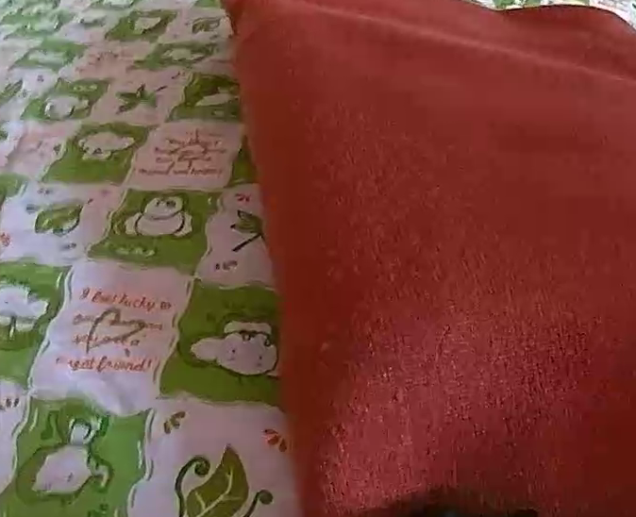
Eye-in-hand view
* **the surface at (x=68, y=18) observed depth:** 35.2 centimeters
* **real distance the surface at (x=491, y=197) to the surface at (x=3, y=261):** 15.7 centimeters
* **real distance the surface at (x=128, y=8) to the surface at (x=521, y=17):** 24.8 centimeters
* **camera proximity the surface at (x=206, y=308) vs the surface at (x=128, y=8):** the surface at (x=206, y=308)
